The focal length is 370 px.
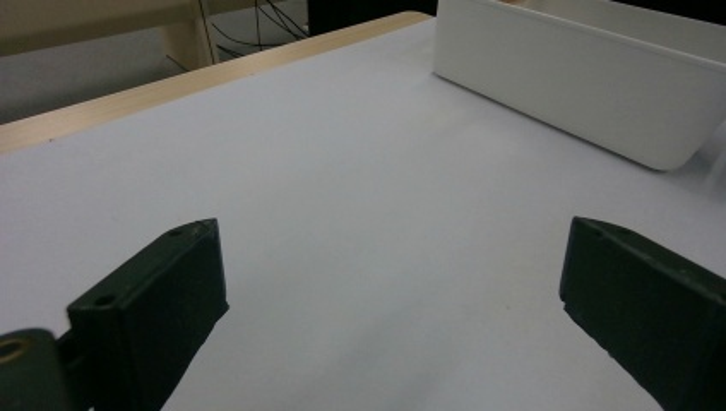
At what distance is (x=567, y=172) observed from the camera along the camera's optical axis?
0.32m

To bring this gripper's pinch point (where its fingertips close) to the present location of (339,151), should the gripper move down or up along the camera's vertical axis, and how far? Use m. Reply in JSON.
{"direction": "up", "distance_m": 0.055}

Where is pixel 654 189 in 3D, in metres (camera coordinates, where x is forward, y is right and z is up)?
(0.306, 0.242, 0.014)

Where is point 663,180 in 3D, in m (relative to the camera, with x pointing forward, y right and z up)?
(0.314, 0.256, 0.021)

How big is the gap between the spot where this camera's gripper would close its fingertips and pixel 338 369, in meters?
0.11

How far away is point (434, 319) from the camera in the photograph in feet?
0.70

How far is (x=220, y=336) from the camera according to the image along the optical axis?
199 mm

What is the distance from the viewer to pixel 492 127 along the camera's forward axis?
1.202ft

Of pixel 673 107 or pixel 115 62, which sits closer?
pixel 673 107

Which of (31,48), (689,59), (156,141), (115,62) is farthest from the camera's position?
(115,62)

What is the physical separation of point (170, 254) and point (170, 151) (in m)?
0.28

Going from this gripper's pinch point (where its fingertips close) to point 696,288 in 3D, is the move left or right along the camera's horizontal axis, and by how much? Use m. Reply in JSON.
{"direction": "right", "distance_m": 0.047}

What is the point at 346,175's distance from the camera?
30.2 cm

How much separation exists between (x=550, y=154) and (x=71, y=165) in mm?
405

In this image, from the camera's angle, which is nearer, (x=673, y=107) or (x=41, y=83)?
(x=673, y=107)

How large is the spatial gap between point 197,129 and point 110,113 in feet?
0.40

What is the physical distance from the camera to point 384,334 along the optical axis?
0.20 meters

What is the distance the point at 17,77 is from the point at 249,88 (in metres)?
2.05

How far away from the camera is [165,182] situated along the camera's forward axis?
0.935ft

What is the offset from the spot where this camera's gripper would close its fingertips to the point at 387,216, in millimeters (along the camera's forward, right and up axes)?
(157, 8, 0)

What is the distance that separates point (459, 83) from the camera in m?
0.41

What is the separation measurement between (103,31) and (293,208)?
154.6cm

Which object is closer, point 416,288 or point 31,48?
point 416,288

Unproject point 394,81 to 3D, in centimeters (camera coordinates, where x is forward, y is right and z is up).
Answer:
(42.9, 3.6, 14.4)

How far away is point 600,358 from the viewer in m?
0.20

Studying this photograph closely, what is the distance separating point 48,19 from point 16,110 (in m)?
0.55

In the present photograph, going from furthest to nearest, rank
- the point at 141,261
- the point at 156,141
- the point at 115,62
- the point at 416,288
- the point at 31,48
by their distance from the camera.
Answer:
1. the point at 115,62
2. the point at 31,48
3. the point at 156,141
4. the point at 416,288
5. the point at 141,261
